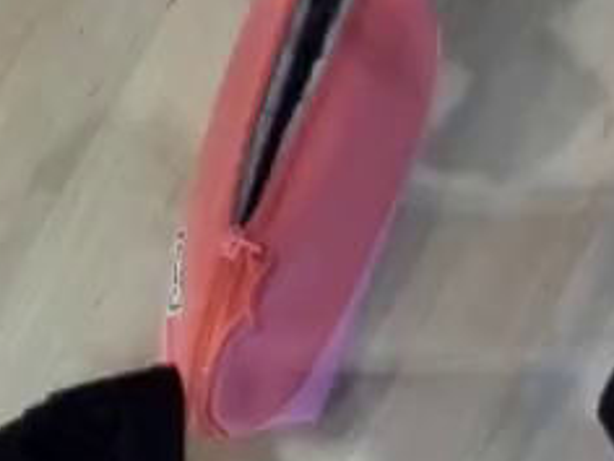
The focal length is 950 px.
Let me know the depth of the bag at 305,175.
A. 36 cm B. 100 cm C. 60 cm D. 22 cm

A

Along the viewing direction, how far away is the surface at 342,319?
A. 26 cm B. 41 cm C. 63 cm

B

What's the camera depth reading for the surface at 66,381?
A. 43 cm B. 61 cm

A

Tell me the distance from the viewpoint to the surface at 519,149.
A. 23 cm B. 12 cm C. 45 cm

C

